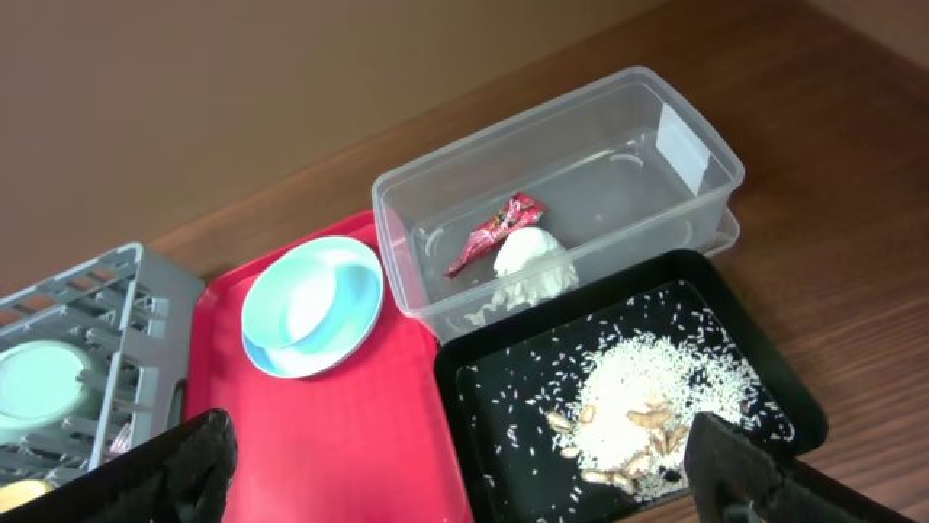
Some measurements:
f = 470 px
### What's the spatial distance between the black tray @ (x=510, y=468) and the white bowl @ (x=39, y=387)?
50.7cm.

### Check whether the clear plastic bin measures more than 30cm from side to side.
No.

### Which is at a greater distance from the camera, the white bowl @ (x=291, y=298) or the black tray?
The white bowl.

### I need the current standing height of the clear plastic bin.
9.9cm.

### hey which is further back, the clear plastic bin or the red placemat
The clear plastic bin.

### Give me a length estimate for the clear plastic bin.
31.9cm.

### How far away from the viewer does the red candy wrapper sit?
53.4cm.

